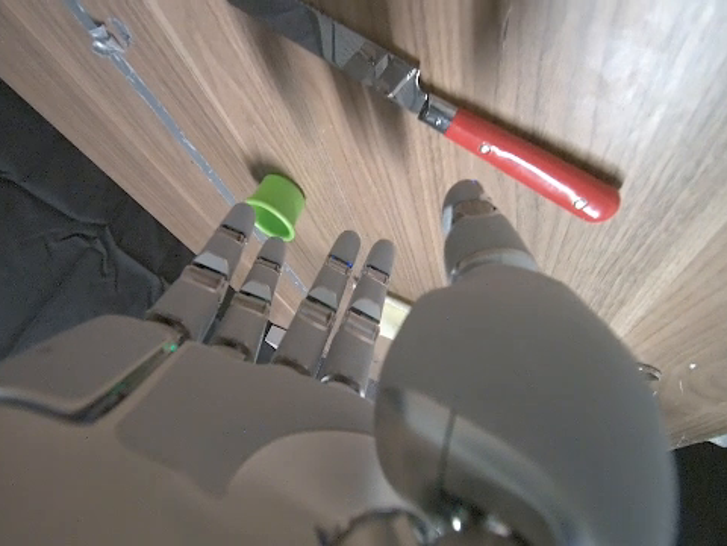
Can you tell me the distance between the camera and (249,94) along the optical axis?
0.221 meters

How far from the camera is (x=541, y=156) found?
0.572 ft

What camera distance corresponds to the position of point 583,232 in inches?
8.34

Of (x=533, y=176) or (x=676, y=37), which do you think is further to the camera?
(x=533, y=176)

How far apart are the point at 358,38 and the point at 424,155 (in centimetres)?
7.0

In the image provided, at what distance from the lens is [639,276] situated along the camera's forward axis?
0.224 m

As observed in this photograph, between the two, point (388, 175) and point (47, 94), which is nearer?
point (388, 175)

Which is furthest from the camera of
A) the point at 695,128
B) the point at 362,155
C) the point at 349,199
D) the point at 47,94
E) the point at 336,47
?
the point at 47,94

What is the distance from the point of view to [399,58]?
0.163 m

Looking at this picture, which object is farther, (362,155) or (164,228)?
(164,228)

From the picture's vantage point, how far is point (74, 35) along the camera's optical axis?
0.240 meters

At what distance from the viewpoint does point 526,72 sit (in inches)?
5.94

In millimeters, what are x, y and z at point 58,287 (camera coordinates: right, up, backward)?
(-443, -19, -440)

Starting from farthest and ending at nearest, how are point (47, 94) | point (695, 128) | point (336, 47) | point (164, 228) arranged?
point (164, 228) > point (47, 94) > point (336, 47) > point (695, 128)

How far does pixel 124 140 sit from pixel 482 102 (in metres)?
0.370

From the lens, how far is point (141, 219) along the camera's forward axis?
1.723ft

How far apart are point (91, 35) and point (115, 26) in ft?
0.104

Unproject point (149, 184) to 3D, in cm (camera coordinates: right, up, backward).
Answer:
(-29.0, 11.1, -42.8)

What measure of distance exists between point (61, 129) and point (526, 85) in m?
0.522

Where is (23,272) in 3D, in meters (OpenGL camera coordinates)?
(-0.456, 0.001, -0.402)

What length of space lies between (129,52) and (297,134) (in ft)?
0.445

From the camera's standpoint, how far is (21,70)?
313 millimetres

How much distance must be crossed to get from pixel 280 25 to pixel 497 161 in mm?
126
